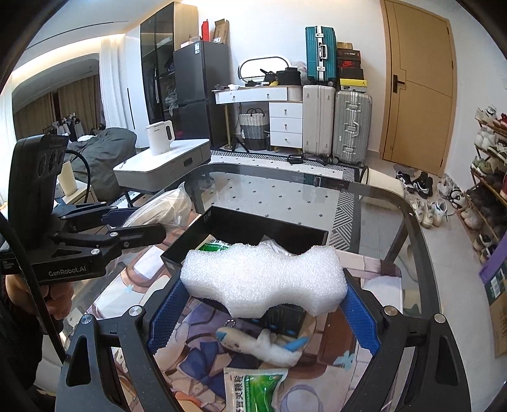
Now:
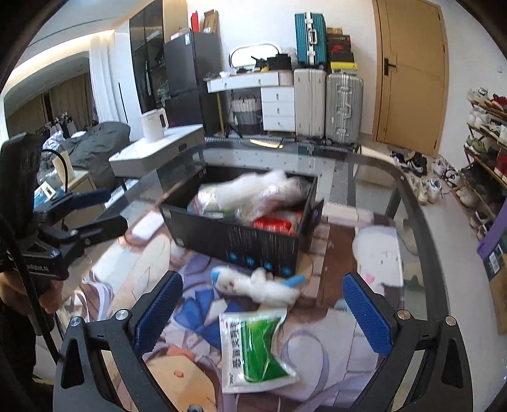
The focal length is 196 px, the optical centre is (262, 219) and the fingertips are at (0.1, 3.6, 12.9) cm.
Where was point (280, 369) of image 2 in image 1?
out of view
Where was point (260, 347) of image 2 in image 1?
[262, 402]
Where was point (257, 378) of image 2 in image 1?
out of view
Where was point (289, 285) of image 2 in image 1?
[292, 349]
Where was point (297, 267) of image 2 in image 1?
[300, 331]
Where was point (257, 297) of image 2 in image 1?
[261, 358]
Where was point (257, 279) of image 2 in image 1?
[262, 343]
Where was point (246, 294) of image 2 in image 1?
[250, 354]
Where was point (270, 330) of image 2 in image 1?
[272, 387]
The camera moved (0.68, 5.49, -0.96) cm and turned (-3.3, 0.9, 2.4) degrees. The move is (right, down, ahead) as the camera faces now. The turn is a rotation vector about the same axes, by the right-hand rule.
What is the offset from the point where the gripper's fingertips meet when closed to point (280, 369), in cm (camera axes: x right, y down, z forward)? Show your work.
Match in image 1: out of view, so can't triangulate
Depth ≈ 12.5 cm
Right of the camera ≈ 1.5 cm
Down from the camera ≈ 12.3 cm
From the fingertips = (right, down, depth) − fingertips = (1.5, 12.3, 12.5) − (0.1, 3.6, 12.9) = (1.4, 8.7, -0.4) cm
Between the fingers? no
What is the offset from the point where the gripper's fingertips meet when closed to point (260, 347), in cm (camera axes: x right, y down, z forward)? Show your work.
Match in image 1: (262, 402)
Lens distortion: too large to triangulate
Depth ≈ 14.2 cm
Right of the camera ≈ -0.2 cm
Down from the camera ≈ 11.0 cm
From the fingertips = (right, down, depth) − fingertips = (-0.2, 11.0, 14.2) − (0.1, 3.6, 12.9) = (-0.3, 7.4, 1.3) cm
Between the fingers? no
